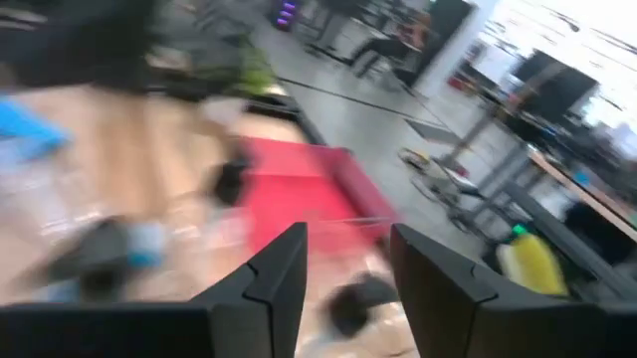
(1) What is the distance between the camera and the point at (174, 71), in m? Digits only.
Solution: 0.61
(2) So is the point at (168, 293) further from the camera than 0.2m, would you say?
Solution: Yep.
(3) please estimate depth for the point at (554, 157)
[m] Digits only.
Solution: 2.74
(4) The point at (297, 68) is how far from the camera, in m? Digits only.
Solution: 3.93
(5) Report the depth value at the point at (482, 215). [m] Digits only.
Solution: 3.12
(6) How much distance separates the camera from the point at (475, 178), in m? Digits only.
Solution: 3.55
